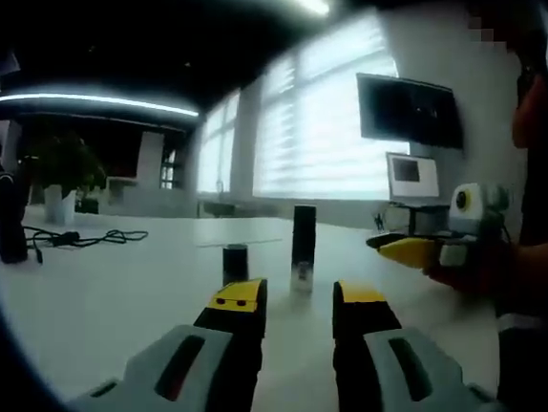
Question: If I'm looking through this camera, how far away is the spot at pixel (220, 152), in centimetres? A rough figure will do. Spell it out.
Answer: three hundred ten centimetres

Question: How far are the small dark cap at (235, 264) and the spot at pixel (415, 61) from each other, in centimetres? A rough figure will do. Spell it out.
Answer: one hundred sixty-two centimetres

Question: I'm trying to tell which is farther from the camera, the bottle at (303, 246) or the spot at pixel (127, 108).
Answer: the spot at pixel (127, 108)

